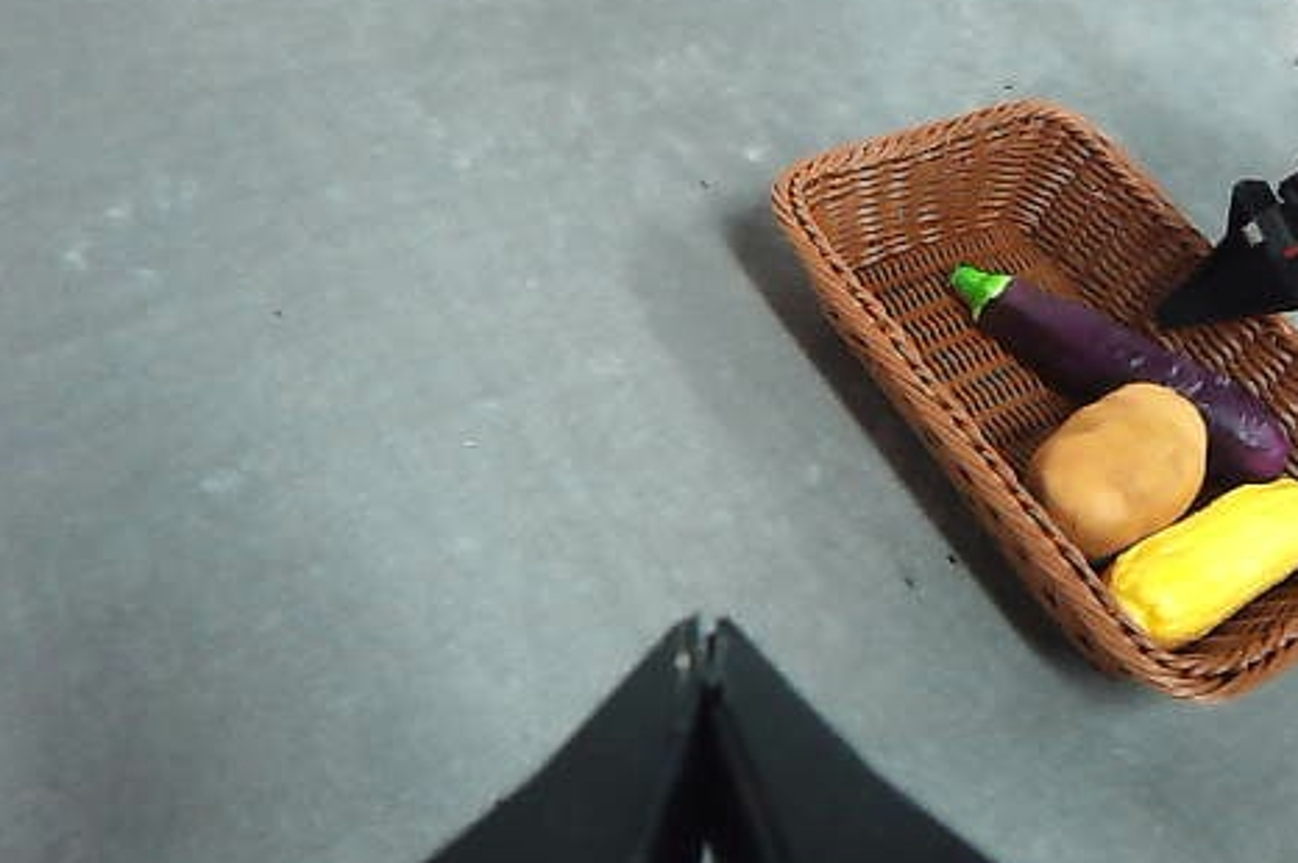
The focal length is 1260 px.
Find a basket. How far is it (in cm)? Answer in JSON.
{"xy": [1012, 187], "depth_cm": 65.9}
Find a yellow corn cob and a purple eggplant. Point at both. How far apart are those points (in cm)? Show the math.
Yellow corn cob: at (1187, 577), depth ≈ 48.0 cm
Purple eggplant: at (1087, 354), depth ≈ 56.9 cm
Gap in the image plane ≈ 8.9 cm
Depth gap = 56.9 - 48.0 = 8.9 cm
Distance = √(gap in the image plane² + depth gap²) = √(8.9² + 8.9²) = 12.6 cm
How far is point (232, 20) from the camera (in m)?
0.664
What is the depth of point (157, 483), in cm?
49.0
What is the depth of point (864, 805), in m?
0.090
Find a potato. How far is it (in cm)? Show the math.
Pixel: (1118, 471)
Edges: (1049, 508), (1203, 424)
Size in the image = √((1203 - 1049)² + (508 - 424)²) = 175 px
Real size ≈ 7.4 cm
Depth = focal length · real size / size in the image = 1260 · 7.4 / 175 = 53.3 cm
